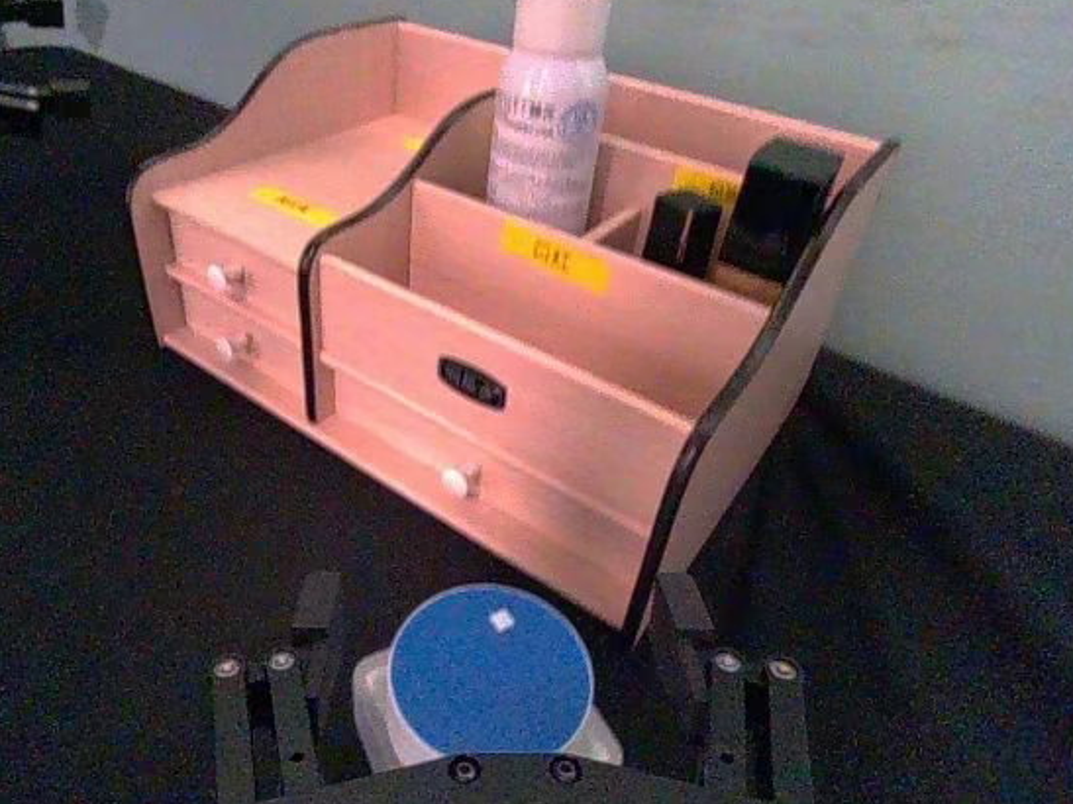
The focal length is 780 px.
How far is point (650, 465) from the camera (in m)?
0.246
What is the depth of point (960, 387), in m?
0.418
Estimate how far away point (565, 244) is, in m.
0.298
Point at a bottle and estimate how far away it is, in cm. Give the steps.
Pixel: (552, 93)
Endpoints: (501, 86), (605, 102)
Apparent size = √((605 - 501)² + (102 - 86)²) = 105 px
Actual size ≈ 4.1 cm
Distance = focal length × actual size / apparent size = 780 × 4.1 / 105 = 30.5 cm
